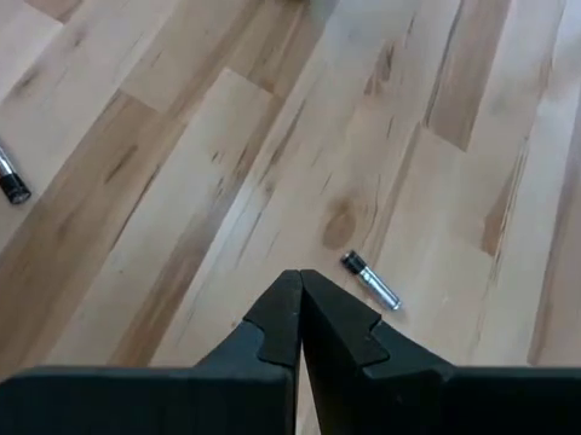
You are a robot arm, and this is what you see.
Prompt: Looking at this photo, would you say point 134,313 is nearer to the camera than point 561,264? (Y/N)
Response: Y.

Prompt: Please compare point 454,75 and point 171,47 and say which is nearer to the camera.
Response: point 171,47

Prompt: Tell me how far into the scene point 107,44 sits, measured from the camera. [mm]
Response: 222

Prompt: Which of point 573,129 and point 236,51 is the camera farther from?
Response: point 573,129

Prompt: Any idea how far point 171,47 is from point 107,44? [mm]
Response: 37

